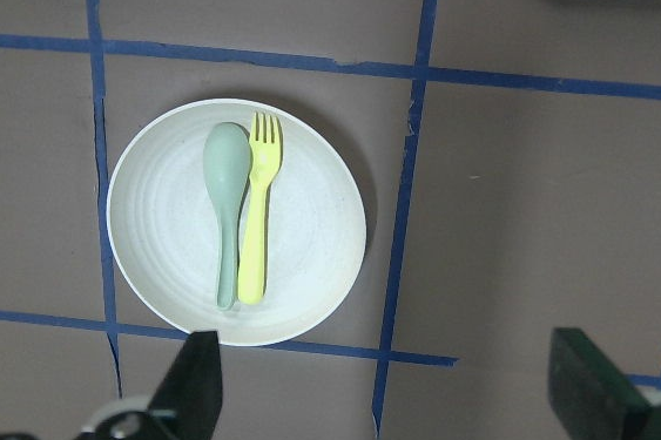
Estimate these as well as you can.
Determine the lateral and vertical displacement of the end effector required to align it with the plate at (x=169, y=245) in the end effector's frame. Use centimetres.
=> To line the gripper up with the plate at (x=169, y=245) in its own frame, it should move 16.0 centimetres to the left and 5.1 centimetres down.
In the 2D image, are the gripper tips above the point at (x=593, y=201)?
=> No.
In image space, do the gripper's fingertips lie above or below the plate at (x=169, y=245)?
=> In the photo, the gripper's fingertips are below the plate at (x=169, y=245).
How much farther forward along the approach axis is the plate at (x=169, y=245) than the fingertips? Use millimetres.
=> The axial distance from the jaws to the plate at (x=169, y=245) is 282 millimetres.
